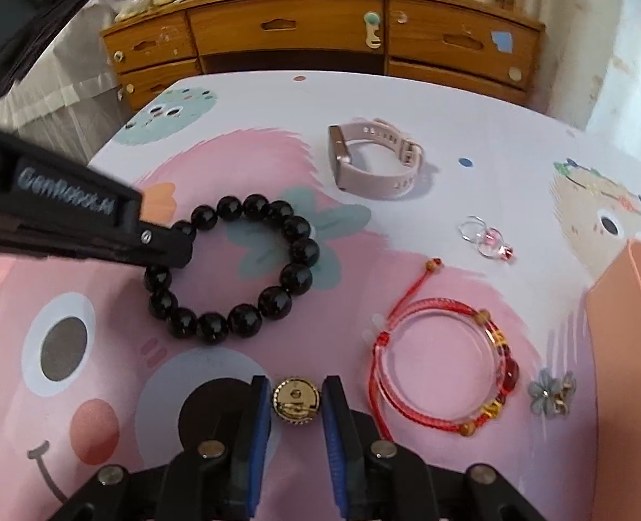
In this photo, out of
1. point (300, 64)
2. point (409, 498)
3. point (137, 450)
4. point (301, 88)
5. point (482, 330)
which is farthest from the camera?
point (300, 64)

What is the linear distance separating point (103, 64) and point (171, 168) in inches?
42.01

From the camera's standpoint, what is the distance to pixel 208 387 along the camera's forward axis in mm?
132

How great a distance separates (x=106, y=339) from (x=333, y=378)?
12.4cm

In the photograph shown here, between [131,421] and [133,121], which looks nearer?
[131,421]

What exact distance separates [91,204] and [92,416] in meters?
0.11

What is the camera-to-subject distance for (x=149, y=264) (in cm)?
15.4

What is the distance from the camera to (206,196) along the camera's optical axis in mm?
207

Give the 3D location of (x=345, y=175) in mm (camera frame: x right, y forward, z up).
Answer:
(15, 189, 50)

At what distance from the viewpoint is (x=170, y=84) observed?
32.92 inches

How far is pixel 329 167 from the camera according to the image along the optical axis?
0.710 ft

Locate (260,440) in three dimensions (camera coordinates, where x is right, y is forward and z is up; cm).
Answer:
(-1.6, 8.0, -4.9)

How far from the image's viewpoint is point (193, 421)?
122 mm

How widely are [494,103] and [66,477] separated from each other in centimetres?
44.8

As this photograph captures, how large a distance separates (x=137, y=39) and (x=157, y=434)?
1046 mm

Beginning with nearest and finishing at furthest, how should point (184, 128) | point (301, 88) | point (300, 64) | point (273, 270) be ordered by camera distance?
point (273, 270), point (184, 128), point (301, 88), point (300, 64)

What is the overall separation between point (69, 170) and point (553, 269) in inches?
8.82

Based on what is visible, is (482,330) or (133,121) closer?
(482,330)

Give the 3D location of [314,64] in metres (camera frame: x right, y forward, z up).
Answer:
(-0.006, 0.716, 0.487)

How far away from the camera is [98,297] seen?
16.4cm

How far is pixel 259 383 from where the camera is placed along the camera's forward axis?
10.9 cm

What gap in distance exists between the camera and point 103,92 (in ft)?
2.85
